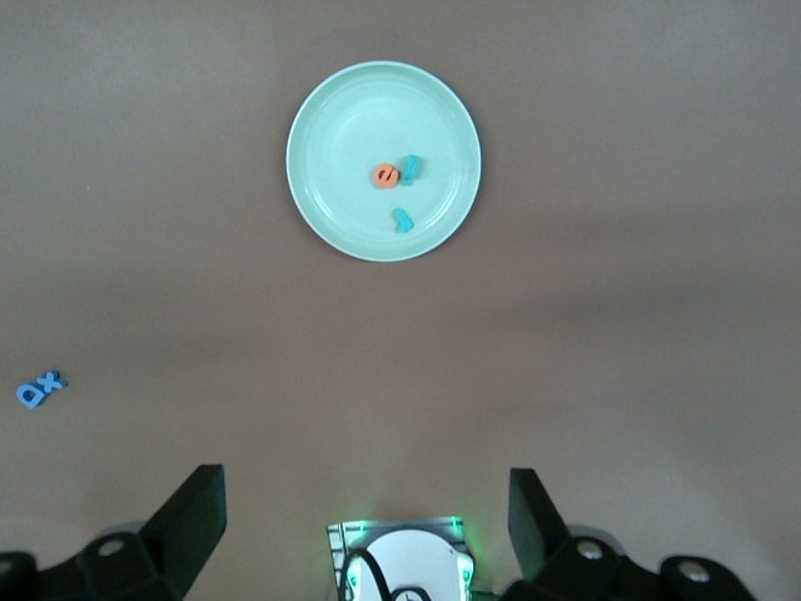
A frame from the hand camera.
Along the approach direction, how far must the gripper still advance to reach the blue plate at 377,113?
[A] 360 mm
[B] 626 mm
[A] 360 mm
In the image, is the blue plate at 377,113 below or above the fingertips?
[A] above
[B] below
[A] above
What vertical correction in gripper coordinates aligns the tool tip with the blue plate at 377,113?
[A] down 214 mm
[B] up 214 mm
[B] up 214 mm
